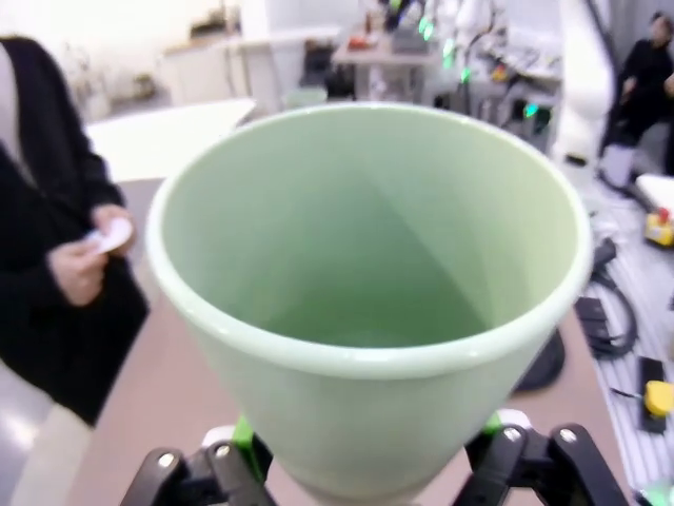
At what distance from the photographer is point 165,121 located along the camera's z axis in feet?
4.037

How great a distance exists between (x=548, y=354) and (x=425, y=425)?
1.411ft

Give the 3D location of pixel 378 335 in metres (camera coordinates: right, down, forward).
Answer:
(0.020, 0.030, 0.151)

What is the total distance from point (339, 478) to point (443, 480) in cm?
28.8

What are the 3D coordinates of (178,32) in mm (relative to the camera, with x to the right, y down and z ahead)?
(-1689, -2543, 3483)

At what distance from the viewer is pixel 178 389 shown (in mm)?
399

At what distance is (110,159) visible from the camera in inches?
39.47

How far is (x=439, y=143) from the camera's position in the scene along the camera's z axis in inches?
3.89

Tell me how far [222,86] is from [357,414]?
156.82 inches

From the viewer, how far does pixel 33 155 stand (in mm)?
436

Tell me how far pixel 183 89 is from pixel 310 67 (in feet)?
4.533

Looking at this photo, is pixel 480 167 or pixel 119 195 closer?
pixel 480 167

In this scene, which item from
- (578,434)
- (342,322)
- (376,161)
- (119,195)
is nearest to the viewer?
(578,434)

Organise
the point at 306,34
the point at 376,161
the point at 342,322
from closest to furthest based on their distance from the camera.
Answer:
the point at 376,161, the point at 342,322, the point at 306,34

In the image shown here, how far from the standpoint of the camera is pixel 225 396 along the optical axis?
393 millimetres

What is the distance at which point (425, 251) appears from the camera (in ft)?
0.393

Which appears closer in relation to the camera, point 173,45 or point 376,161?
point 376,161

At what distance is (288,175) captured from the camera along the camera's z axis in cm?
10.4

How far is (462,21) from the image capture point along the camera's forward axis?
1863 millimetres

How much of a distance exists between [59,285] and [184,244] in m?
0.485

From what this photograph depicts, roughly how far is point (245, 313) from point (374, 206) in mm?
50

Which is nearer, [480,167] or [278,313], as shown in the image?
[480,167]

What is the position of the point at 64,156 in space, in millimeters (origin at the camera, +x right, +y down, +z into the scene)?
(-426, -167, 493)
